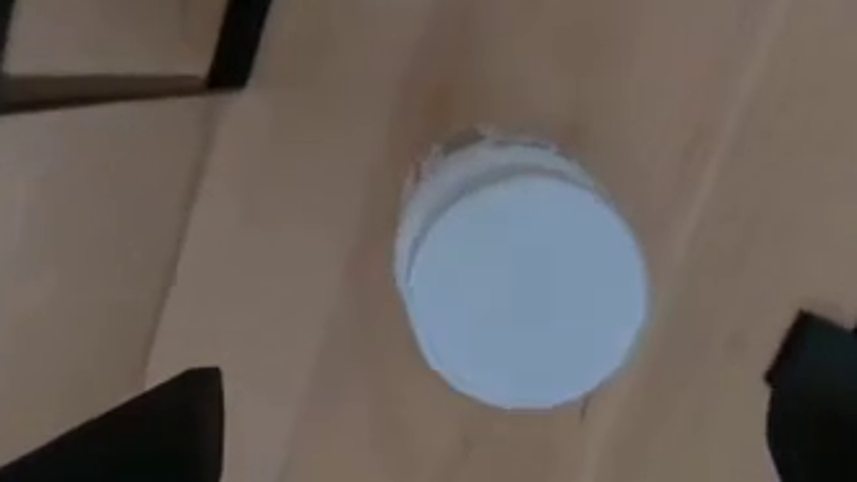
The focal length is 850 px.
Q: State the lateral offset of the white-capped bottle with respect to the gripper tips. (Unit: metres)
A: 0.006m to the right
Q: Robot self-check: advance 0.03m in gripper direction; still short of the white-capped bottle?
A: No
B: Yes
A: B
